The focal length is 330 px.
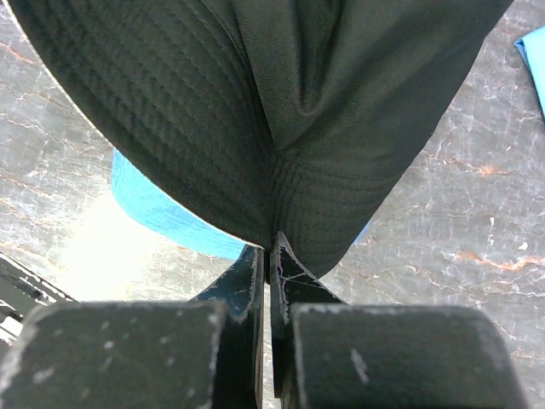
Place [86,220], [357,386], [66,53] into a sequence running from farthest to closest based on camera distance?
[86,220], [66,53], [357,386]

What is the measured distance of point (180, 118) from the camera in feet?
0.386

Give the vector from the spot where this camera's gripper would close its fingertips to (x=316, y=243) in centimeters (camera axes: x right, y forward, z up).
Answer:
(2.4, 2.0, -0.2)

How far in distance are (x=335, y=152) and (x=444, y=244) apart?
268mm

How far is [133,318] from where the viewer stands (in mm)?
33

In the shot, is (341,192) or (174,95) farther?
(341,192)

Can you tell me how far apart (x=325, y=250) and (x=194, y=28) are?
0.117 meters

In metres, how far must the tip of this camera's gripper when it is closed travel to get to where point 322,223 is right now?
0.035

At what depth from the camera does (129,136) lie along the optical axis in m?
0.108

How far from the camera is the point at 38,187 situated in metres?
0.347

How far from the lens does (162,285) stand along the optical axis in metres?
0.352

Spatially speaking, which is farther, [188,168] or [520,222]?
[520,222]

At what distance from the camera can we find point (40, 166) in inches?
13.71

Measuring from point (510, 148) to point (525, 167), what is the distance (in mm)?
28

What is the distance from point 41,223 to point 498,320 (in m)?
0.512

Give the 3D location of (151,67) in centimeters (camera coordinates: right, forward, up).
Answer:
(-4.2, 11.6, 4.8)

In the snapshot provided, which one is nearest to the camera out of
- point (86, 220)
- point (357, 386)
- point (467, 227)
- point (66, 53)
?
point (357, 386)

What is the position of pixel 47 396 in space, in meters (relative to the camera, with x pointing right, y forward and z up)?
(-0.020, 0.029, -0.017)

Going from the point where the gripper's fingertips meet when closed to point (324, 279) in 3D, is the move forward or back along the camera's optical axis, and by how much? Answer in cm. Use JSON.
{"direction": "forward", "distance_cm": 21.3}

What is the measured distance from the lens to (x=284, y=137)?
16.4 centimetres

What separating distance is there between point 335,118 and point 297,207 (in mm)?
47

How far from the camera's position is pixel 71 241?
34.8cm

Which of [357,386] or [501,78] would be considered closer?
[357,386]

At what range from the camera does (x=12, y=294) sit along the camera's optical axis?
341 mm

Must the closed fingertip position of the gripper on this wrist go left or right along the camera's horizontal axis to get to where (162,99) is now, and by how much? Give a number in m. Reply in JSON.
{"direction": "left", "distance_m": 0.037}

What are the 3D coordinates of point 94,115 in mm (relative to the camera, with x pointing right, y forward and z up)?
(-56, 103, 28)

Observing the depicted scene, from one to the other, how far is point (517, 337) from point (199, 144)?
431 millimetres
